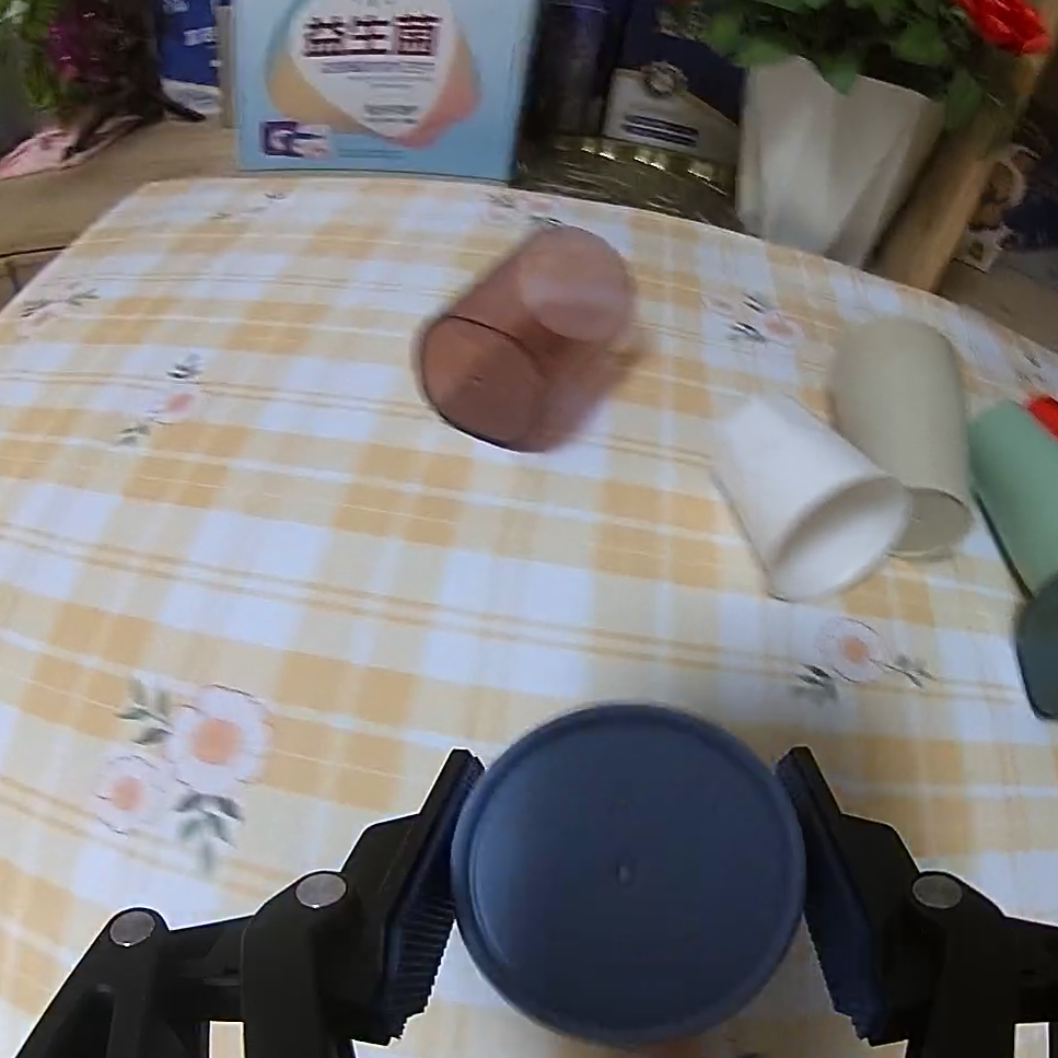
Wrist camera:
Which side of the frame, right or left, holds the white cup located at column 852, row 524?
right
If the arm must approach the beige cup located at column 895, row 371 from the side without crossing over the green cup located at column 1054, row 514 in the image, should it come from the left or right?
left
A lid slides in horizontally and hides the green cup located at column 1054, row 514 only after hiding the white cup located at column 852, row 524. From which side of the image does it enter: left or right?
left
